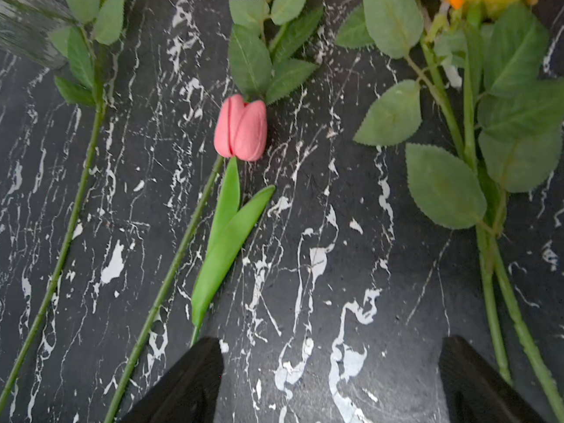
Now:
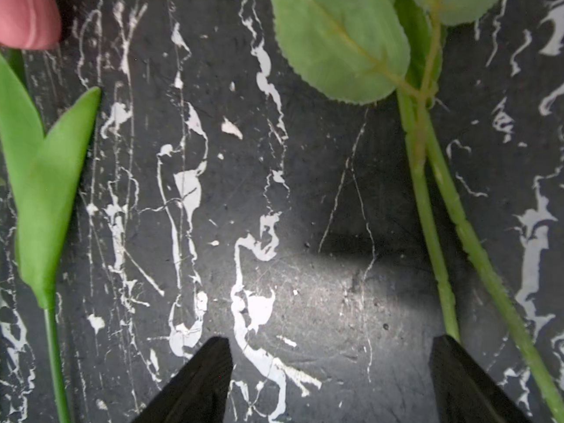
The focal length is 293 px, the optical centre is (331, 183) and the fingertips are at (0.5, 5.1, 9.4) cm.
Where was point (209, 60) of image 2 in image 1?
[349, 182]
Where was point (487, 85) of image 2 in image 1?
[538, 230]
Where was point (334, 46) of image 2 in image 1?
[441, 196]
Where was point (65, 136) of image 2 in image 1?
[248, 212]
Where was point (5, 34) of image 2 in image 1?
[243, 153]
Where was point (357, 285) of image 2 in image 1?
[433, 358]
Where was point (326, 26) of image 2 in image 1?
[437, 185]
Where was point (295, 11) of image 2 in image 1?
[422, 176]
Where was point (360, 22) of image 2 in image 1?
[457, 184]
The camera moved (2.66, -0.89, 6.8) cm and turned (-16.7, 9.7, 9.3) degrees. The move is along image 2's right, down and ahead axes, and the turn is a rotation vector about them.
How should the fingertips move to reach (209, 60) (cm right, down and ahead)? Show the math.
In image 1: (349, 182)
Lens distortion: small
Without the rotation = (349, 182) rotated by (16.7, -9.7, -9.3) degrees = (291, 95)
Shift in x = 291 - 209 = 82 px
Pixels from centre = 291 - 331 = -40 px
Depth = (focal length * move right - pixels from centre * move ahead) / shift = (293 * 2.66 - (-40) * 6.8) / 82 = (779.38 - (-272)) / 82 = 1051.38 / 82 = 12.8 cm
Right of the camera ≈ -5.3 cm
Down from the camera ≈ -5.0 cm
From the fingertips = (right, down, depth) - fingertips = (-5.3, -5.0, 12.8) - (0.5, 5.1, 9.4) = (-5.8, -10.1, 3.4) cm
Would the fingertips close on that exact spot? no
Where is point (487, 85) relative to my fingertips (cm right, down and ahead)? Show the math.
In image 1: (538, 230)
Lens distortion: small, but non-square pixels can throw off triangulation
Depth ≈ 10.3 cm
Right of the camera ≈ 5.5 cm
Down from the camera ≈ -3.2 cm
From the fingertips = (right, down, depth) - fingertips = (5.5, -3.2, 10.3) - (0.5, 5.1, 9.4) = (5.0, -8.3, 0.9) cm
Would the fingertips close on that exact spot? no
